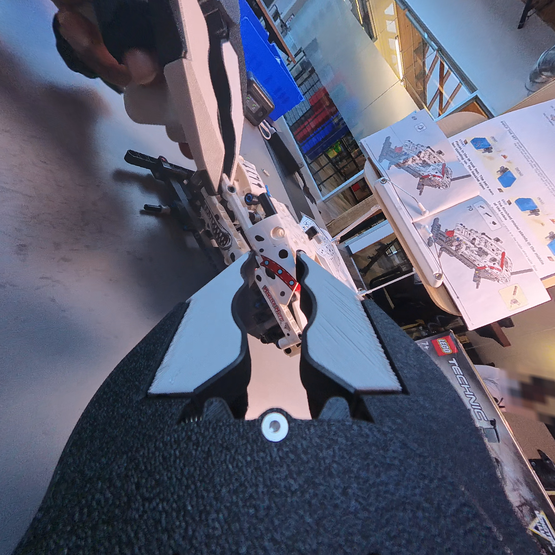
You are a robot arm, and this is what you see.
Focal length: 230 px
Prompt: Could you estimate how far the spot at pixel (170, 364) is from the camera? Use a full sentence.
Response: The spot at pixel (170, 364) appears at a camera distance of 7.0 centimetres.

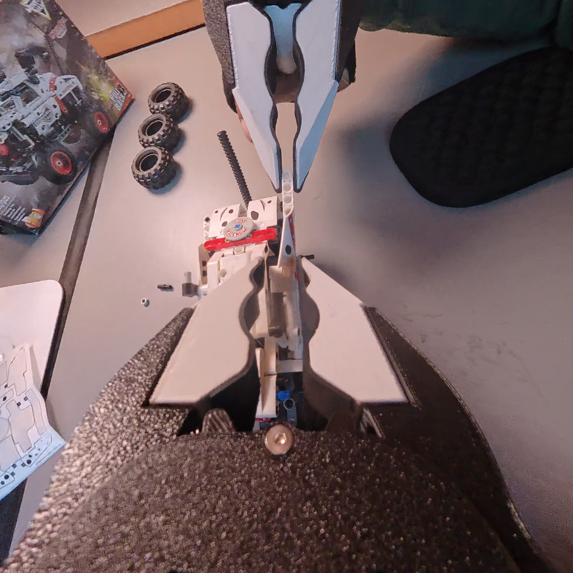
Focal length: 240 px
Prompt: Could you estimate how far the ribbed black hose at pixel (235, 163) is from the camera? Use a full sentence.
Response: The ribbed black hose at pixel (235, 163) appears at a camera distance of 18.8 centimetres.

